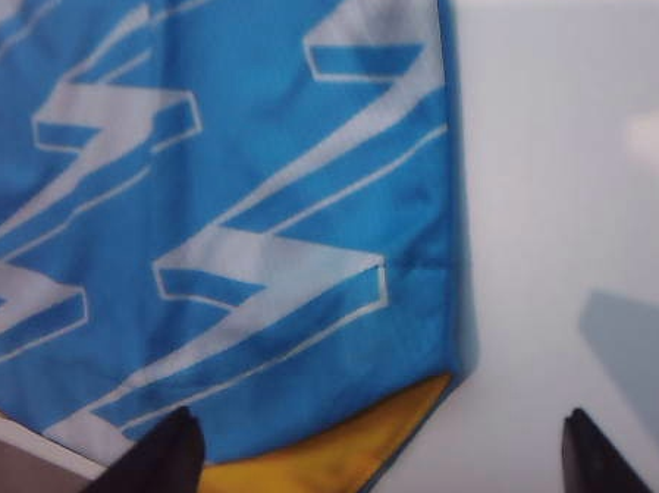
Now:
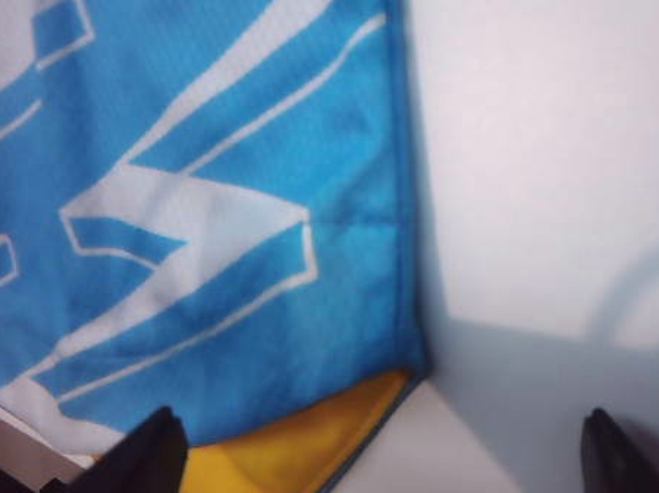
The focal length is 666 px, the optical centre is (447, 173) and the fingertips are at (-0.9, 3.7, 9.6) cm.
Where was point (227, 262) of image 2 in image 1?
[305, 299]
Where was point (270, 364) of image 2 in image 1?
[341, 375]
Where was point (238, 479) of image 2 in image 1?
[290, 481]
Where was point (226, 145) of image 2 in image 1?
[309, 212]
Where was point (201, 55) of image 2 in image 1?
[296, 146]
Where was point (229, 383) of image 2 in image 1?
[298, 396]
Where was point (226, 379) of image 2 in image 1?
[296, 393]
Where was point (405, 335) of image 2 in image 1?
[450, 348]
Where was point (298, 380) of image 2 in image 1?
[366, 384]
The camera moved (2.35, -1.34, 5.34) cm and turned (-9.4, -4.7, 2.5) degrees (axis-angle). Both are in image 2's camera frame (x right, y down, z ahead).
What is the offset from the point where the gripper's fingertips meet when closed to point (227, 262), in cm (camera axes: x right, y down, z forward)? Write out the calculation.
Same point in image 1: (305, 299)
Lens distortion: small
Corrected for the turn = (305, 299) rotated by (9.4, 4.7, -2.5) degrees = (366, 192)
Parallax in x = 366 - 227 = 139 px
Pixels from centre = 366 - 447 = -81 px
Depth = (focal length × move right - pixels from centre × move ahead) / parallax = (666 × 2.35 - (-81) × 5.34) / 139 = (1565.1 - (-432.54)) / 139 = 1997.64 / 139 = 14.4 cm
Right of the camera = (x - centre x) × depth / focal length = (227 - 447) × 14.4 / 666 = -4.8 cm
Down from the camera = (y - centre y) × depth / focal length = (262 - 173) × 14.4 / 666 = 1.9 cm
Offset = (right, down, depth) - fingertips = (-4.8, 1.9, 14.4) - (-0.9, 3.7, 9.6) = (-3.9, -1.8, 4.8) cm
Between the fingers? no
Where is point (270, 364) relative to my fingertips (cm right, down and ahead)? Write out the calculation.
Same point in image 1: (341, 375)
Lens distortion: small
Corrected for the turn = (341, 375) rotated by (9.4, 4.7, -2.5) degrees = (405, 262)
Parallax in x = 405 - 270 = 135 px
Pixels from centre = 405 - 447 = -42 px
Depth = (focal length × move right - pixels from centre × move ahead) / parallax = (666 × 2.35 - (-42) × 5.34) / 135 = (1565.1 - (-224.28)) / 135 = 1789.38 / 135 = 13.3 cm
Right of the camera = (x - centre x) × depth / focal length = (270 - 447) × 13.3 / 666 = -3.5 cm
Down from the camera = (y - centre y) × depth / focal length = (364 - 173) × 13.3 / 666 = 3.8 cm
Offset = (right, down, depth) - fingertips = (-3.5, 3.8, 13.3) - (-0.9, 3.7, 9.6) = (-2.6, 0.1, 3.7) cm
Between the fingers? no
